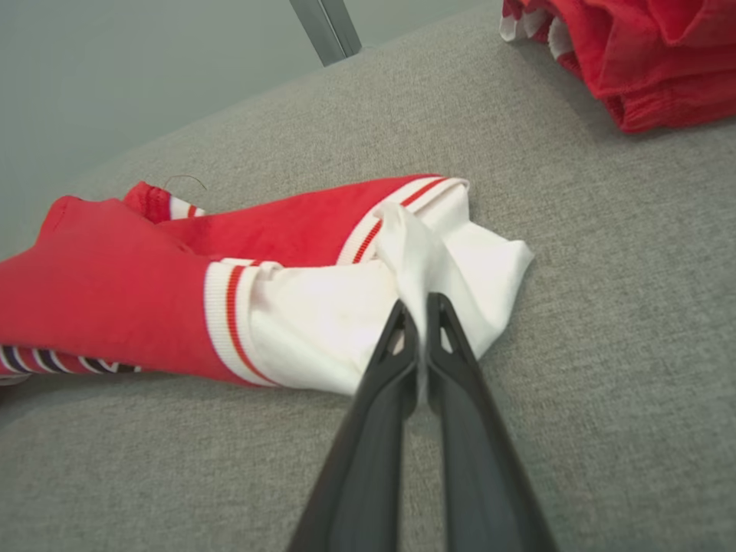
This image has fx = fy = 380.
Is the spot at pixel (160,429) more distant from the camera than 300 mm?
no
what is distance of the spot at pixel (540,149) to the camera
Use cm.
roughly 15.6 cm
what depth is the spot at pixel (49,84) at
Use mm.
roughly 631 mm
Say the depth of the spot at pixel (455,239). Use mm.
roughly 135 mm
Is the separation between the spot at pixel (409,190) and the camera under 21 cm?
yes
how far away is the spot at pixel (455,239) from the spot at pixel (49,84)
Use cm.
roughly 79.2 cm
